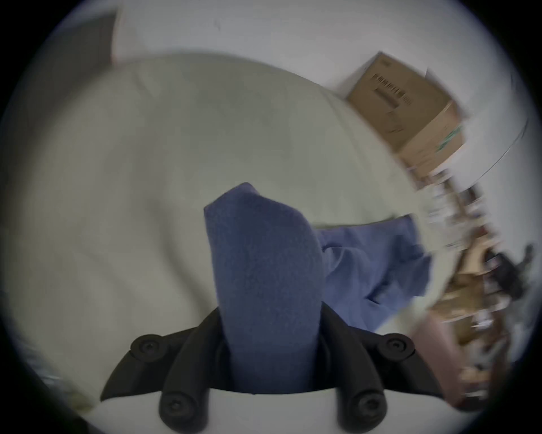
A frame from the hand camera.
Input: distance from camera to the point at [142, 233]?
Output: Roughly 5 inches
Input: Taking the point at [203, 257] as the closer one, how much farther is the point at [295, 127]?
Output: Roughly 6 inches
Input: For this image, is the camera closer to the point at [325, 127] or not, when compared with the point at [234, 120]?
Output: Nope
Input: Report the depth value at the point at [179, 243].
Output: Roughly 5 inches
Input: What is the Euclidean distance between the point at [179, 243] and the point at [295, 127]?
Output: Roughly 12 inches
